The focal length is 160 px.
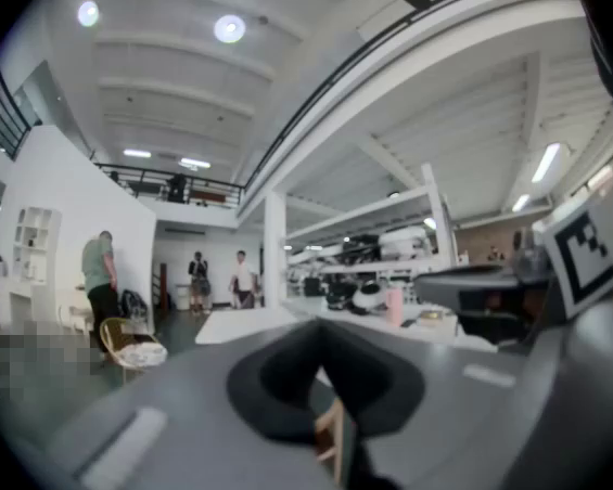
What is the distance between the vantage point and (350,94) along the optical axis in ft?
3.690

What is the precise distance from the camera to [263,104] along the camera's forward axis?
148.36 inches

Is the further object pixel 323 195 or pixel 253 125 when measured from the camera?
pixel 253 125

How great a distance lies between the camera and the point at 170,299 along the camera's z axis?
3860 millimetres

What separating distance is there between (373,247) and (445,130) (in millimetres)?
1716

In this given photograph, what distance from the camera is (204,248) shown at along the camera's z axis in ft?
15.226

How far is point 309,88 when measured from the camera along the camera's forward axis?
9.100ft

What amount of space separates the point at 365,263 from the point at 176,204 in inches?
171.68

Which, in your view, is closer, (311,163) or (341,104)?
(341,104)

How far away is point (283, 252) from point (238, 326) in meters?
1.397

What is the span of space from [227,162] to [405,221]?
727.2 centimetres

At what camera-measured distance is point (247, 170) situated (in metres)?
5.904

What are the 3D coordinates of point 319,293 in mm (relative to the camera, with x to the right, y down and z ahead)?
(182, 695, 2289)

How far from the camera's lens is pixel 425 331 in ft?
2.463

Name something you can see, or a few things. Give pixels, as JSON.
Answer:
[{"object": "wooden chair", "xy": [336, 435]}]

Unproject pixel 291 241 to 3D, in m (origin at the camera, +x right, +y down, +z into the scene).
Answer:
(-0.204, -0.050, 2.179)

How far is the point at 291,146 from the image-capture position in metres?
1.857

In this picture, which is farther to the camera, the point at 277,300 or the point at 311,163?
the point at 277,300
